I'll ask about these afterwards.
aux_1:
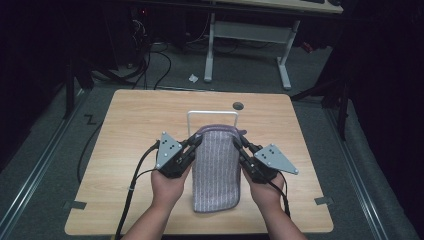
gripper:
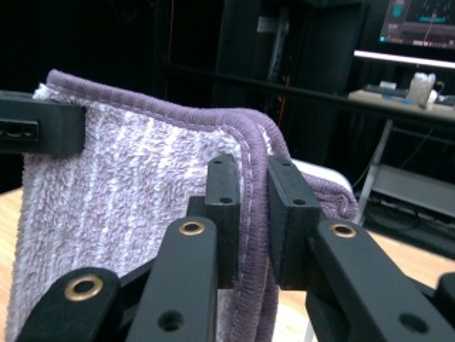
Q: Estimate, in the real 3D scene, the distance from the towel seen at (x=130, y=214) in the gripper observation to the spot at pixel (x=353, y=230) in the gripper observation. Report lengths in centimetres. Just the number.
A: 9.0
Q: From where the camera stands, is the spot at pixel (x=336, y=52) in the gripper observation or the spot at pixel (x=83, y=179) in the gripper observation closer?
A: spot at pixel (x=83, y=179) in the gripper observation
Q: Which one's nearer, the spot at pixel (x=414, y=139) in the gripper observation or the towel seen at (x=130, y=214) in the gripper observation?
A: towel seen at (x=130, y=214) in the gripper observation
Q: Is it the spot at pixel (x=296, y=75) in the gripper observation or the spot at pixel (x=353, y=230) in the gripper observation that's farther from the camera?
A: spot at pixel (x=296, y=75) in the gripper observation
